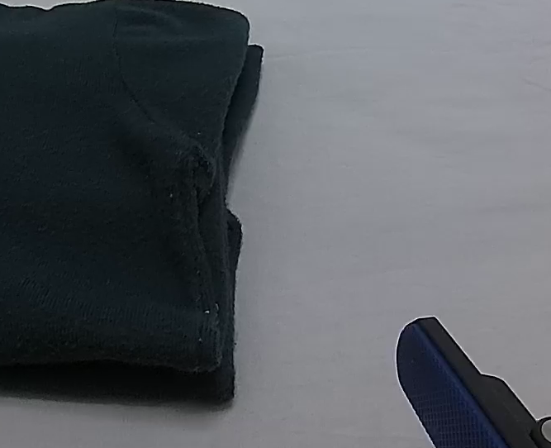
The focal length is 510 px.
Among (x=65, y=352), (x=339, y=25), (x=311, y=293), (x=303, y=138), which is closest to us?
(x=65, y=352)

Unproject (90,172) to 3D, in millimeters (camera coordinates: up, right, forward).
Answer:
(18, -65, 176)

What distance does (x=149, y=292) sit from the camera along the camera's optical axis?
0.161 m

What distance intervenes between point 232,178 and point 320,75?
88 millimetres

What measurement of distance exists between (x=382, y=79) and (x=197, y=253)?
6.24 inches

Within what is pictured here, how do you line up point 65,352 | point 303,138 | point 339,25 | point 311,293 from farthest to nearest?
1. point 339,25
2. point 303,138
3. point 311,293
4. point 65,352

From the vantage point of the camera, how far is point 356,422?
6.32 inches

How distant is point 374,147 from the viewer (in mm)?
238

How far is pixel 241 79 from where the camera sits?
24.6 centimetres

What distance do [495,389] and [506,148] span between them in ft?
0.628

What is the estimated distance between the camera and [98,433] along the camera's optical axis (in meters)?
0.147

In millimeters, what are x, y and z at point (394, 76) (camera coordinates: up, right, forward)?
(80, 68, 275)

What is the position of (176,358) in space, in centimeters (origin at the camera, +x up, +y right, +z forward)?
(-4.1, -2.9, 15.0)

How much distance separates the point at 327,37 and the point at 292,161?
0.347 ft

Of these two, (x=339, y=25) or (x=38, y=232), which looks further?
(x=339, y=25)

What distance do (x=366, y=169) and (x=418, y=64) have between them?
0.319ft

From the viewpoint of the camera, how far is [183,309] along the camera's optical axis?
0.520 feet

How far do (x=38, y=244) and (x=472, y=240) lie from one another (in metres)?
0.172

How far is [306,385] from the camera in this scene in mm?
167

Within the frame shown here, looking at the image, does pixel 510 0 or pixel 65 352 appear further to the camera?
pixel 510 0

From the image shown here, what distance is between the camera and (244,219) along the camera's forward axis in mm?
205

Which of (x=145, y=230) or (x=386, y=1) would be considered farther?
(x=386, y=1)

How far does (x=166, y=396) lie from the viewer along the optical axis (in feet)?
0.522
